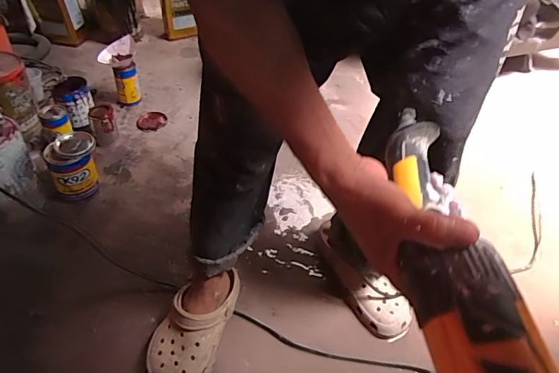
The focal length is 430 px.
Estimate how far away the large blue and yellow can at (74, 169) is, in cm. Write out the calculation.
Edges: (74, 131), (73, 200)
Physical span ≈ 17.2 cm
Apparent span = √((74 - 73)² + (200 - 131)²) = 69 px
Distance = focal length × physical span / apparent span = 430 × 17.2 / 69 = 107.2 cm
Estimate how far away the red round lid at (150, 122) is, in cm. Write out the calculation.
Edges: (135, 122), (168, 120)
Physical span ≈ 10.1 cm
Apparent span = √((168 - 135)² + (122 - 120)²) = 33 px
Distance = focal length × physical span / apparent span = 430 × 10.1 / 33 = 131.6 cm
